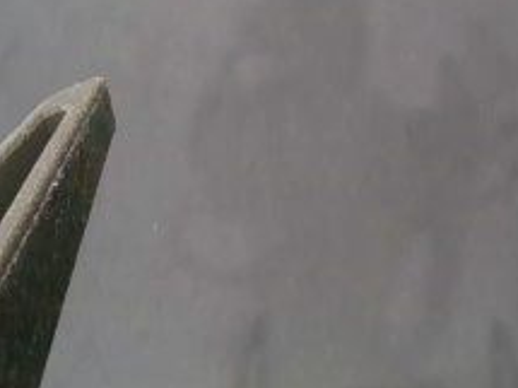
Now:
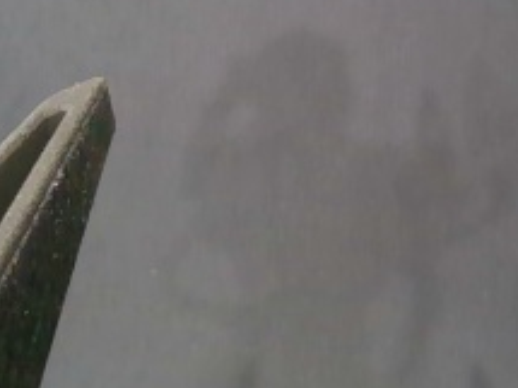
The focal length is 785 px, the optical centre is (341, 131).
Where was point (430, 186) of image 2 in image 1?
[445, 132]
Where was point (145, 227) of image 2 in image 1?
[146, 180]
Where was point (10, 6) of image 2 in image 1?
out of view
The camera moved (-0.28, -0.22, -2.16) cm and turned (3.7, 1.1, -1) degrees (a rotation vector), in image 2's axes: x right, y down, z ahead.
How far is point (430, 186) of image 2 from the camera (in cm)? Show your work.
Match in image 1: (445, 132)
Lens distortion: small
Corrected for the turn = (445, 132) rotated by (-3.7, -1.1, 1) degrees = (429, 184)
Parallax in y = 184 - 186 = -2 px, too small to triangulate
Depth by eye ≈ 39.1 cm
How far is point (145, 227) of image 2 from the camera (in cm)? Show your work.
Match in image 1: (146, 180)
Lens distortion: small
Corrected for the turn = (146, 180) rotated by (-3.7, -1.1, 1) degrees = (127, 228)
Parallax in x = 127 - 145 = -18 px
Pixels from centre = 127 - 341 = -214 px
Depth = (focal length × move right - pixels from centre × move ahead) / parallax = (785 × (-0.28) - (-214) × (-2.16)) / (-18) = (-219.8 - 462.24) / (-18) = -682.04 / (-18) = 37.9 cm
